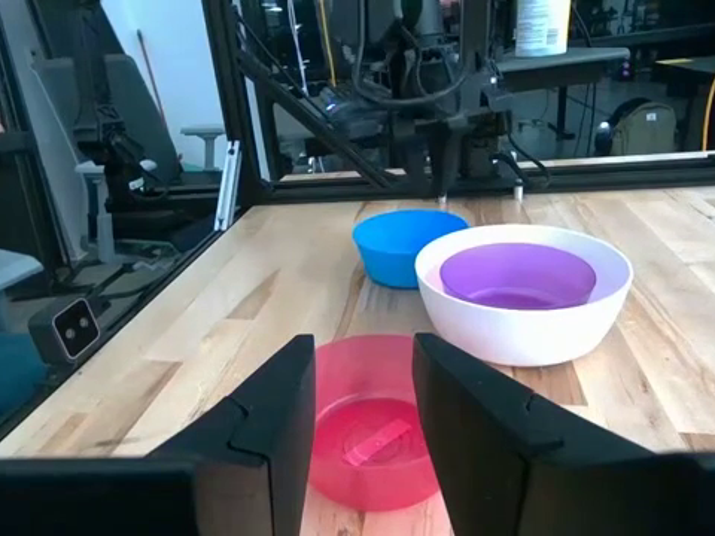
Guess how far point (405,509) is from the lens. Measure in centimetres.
~26.5 centimetres
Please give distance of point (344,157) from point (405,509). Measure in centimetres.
~59.4 centimetres
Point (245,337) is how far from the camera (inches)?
~17.1 inches
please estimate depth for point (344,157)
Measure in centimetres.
~77.2 centimetres
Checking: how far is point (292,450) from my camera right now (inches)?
~2.8 inches
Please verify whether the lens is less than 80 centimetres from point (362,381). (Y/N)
Y
